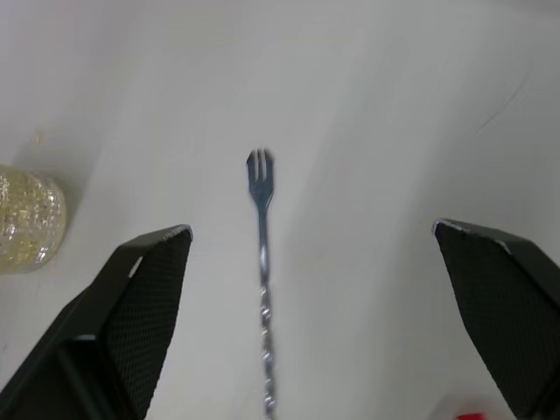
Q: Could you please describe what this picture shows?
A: A small fork with a twisted handle lies on a pale surface between two black gripper fingers, with a rounded, yellowish, speckled object at the left edge and a bit of something red near the bottom right.
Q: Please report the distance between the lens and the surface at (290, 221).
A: 17.5 cm.
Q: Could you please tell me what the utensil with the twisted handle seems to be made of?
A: Shiny metal
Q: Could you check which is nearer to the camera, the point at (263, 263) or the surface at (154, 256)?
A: The surface at (154, 256).
